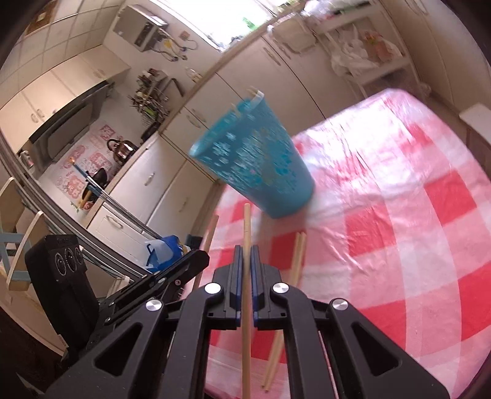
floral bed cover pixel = Floral bed cover not visible
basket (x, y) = (255,166)
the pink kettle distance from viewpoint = Not in the image
